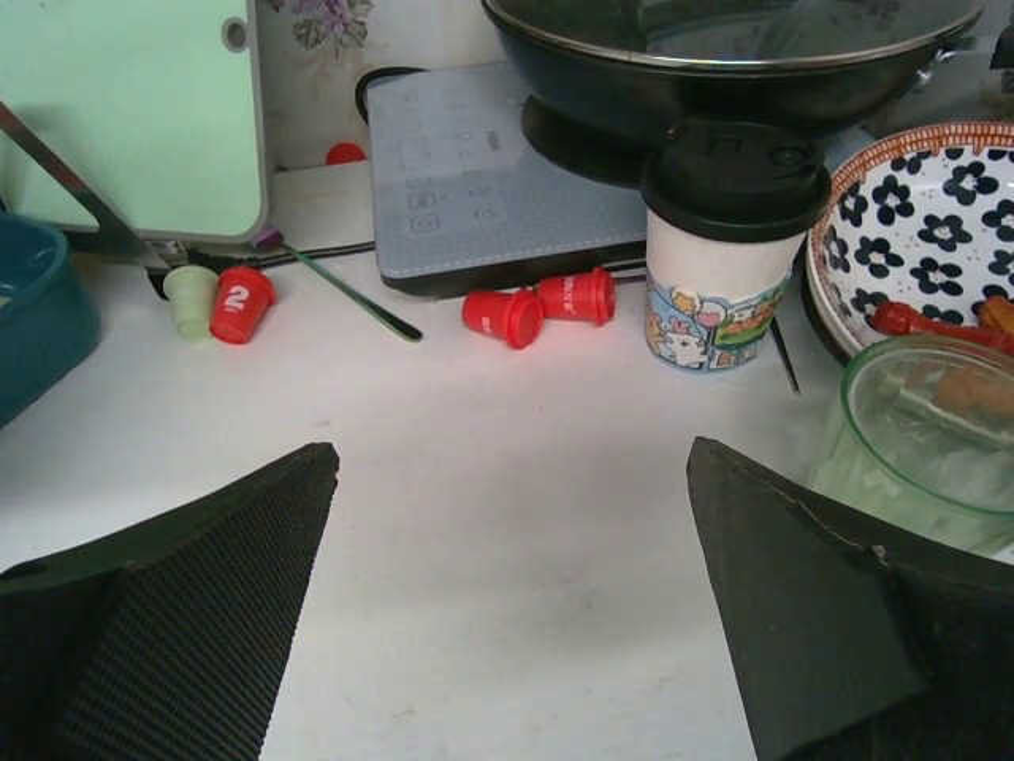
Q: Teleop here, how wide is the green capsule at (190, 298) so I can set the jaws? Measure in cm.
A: Approx. 2.8 cm
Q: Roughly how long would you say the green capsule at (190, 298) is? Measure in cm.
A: Approx. 4.9 cm
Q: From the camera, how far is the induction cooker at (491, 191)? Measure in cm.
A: Approx. 41.4 cm
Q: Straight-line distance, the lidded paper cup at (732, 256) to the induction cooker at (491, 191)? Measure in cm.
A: Approx. 18.4 cm
